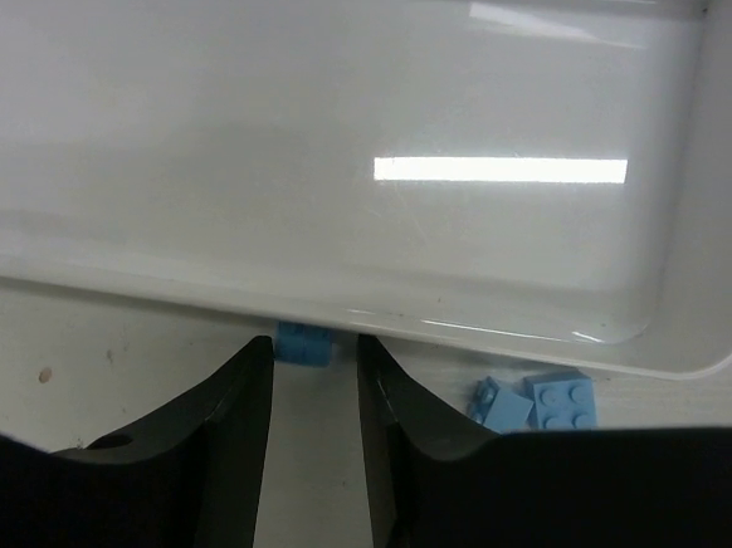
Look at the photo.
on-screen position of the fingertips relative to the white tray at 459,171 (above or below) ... below
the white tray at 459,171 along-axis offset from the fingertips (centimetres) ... 3.7
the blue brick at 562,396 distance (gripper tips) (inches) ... 2.8
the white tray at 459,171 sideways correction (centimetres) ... right: 4.3
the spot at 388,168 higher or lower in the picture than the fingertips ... higher
